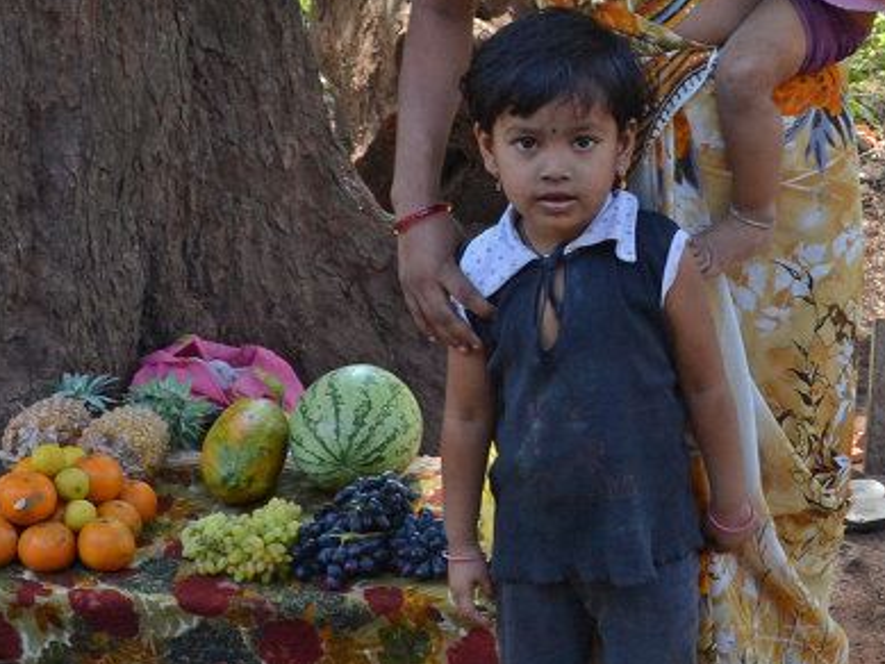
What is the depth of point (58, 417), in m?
3.859
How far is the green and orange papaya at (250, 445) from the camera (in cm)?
379.3
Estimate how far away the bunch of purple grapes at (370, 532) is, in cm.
356.2
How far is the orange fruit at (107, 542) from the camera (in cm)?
355.5
